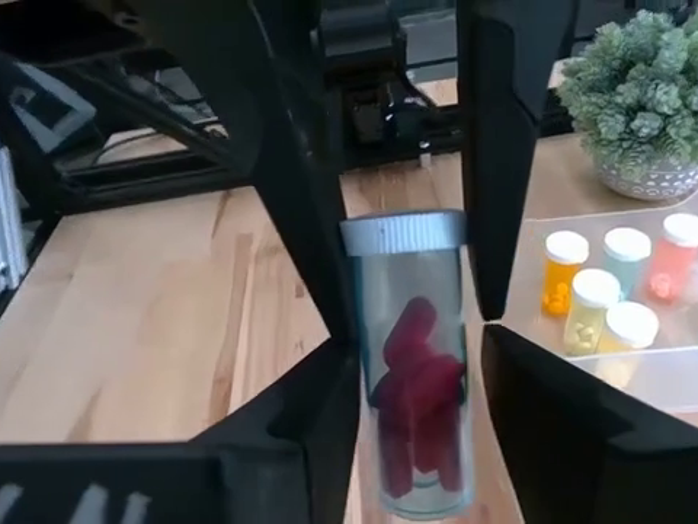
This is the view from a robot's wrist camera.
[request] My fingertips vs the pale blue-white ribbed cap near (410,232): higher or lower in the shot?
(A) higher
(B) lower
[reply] B
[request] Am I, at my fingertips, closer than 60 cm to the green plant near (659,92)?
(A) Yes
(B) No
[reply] A
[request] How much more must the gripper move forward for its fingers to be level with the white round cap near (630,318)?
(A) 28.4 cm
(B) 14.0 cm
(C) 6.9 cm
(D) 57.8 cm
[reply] B
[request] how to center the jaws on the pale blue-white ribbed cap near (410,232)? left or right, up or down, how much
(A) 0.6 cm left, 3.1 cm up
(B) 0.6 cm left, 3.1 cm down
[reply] A
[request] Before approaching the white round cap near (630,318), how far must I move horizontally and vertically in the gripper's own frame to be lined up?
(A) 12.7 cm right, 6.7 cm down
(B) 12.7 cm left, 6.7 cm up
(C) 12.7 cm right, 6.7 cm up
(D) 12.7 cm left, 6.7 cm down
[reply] A
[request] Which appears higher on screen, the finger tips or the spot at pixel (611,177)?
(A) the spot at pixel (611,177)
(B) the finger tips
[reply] A
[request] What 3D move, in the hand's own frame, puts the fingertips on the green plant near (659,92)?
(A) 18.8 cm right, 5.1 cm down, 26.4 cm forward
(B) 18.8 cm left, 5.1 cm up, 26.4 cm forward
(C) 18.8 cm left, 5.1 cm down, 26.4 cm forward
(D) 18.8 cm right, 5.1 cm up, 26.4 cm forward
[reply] D
